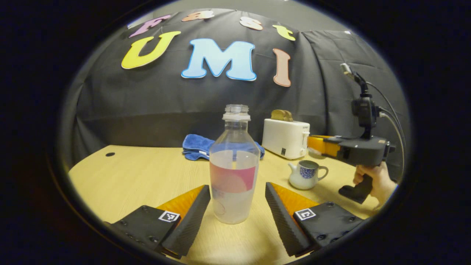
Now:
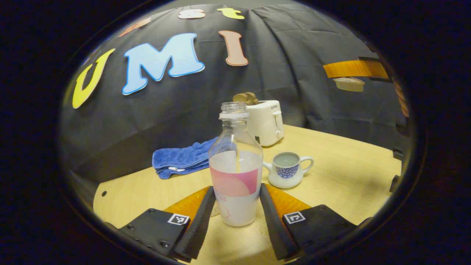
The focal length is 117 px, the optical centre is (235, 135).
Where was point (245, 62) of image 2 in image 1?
[289, 83]
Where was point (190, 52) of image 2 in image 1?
[247, 61]
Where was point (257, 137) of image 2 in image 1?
[283, 149]
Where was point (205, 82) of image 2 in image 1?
[252, 90]
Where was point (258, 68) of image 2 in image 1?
[298, 92]
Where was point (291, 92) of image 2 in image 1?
[320, 122]
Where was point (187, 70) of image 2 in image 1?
[242, 76]
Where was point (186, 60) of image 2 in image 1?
[243, 67]
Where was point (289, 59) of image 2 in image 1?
[325, 89]
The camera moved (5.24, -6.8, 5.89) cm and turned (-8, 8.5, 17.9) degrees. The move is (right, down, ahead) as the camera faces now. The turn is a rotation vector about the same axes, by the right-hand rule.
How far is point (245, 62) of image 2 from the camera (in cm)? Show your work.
Match in image 1: (289, 83)
Lens distortion: too large to triangulate
Depth by eye ≈ 52.1 cm
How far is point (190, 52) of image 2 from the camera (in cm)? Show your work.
Match in image 1: (247, 61)
Lens distortion: too large to triangulate
Depth by eye ≈ 36.1 cm
